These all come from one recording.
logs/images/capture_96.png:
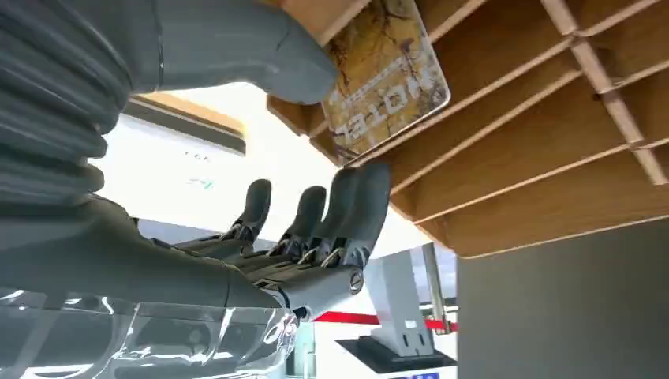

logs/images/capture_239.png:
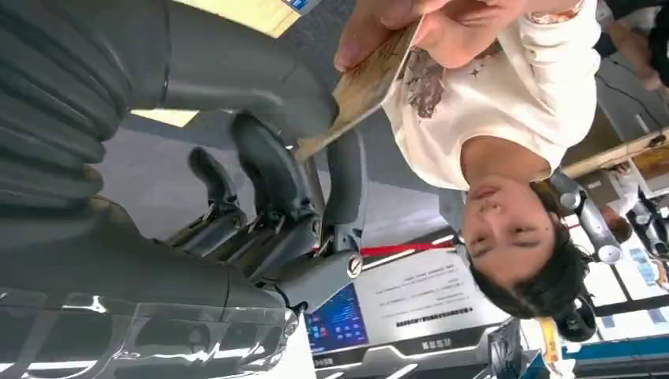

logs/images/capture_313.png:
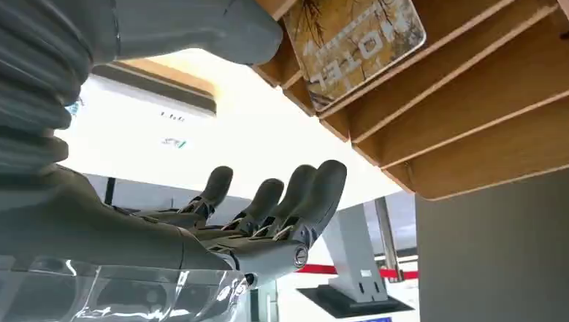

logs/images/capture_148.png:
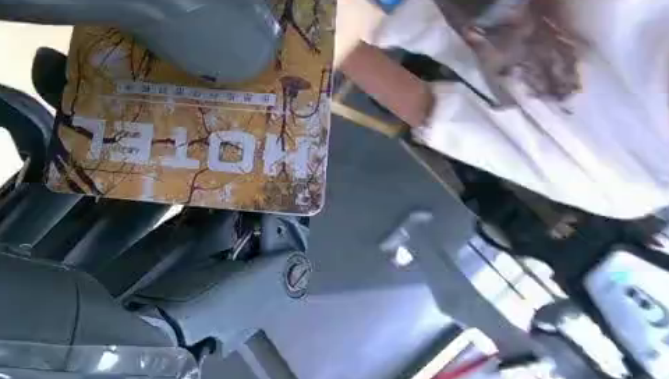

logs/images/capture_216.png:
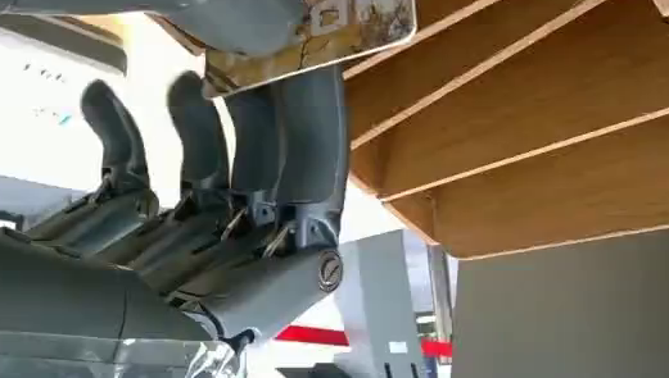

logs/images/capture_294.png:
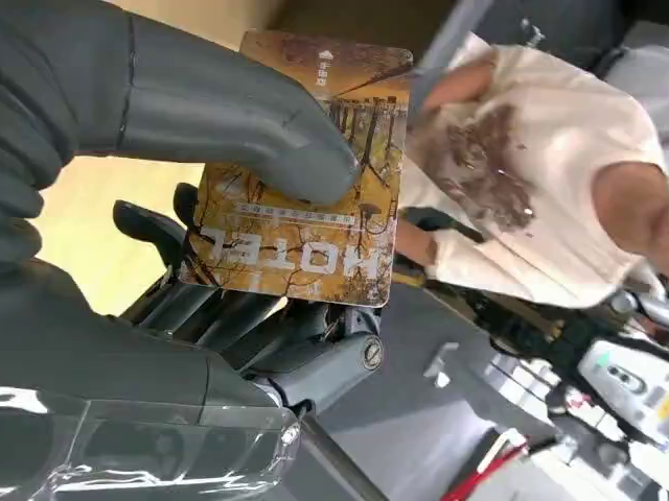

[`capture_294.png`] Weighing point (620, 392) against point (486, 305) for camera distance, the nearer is point (620, 392).
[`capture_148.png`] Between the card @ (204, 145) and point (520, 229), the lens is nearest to the card @ (204, 145).
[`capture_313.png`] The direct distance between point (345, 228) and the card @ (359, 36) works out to 139.2 cm.
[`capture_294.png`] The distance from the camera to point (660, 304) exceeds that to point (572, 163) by 75.4 cm.
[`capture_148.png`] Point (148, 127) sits 11.5 cm from the camera.
